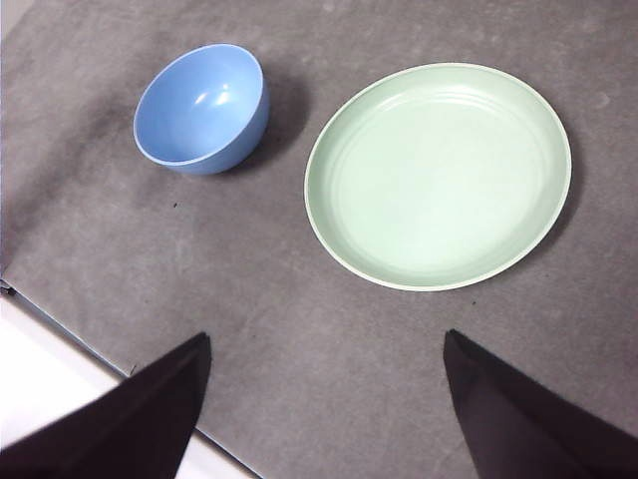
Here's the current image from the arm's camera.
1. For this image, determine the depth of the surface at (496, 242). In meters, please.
It's 0.328 m away.
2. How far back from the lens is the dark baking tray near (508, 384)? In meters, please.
I can't spot any dark baking tray.
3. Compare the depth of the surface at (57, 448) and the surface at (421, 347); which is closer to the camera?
The surface at (57, 448), it seems.
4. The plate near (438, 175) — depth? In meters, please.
0.367 m from the camera.
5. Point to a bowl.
(201, 107)
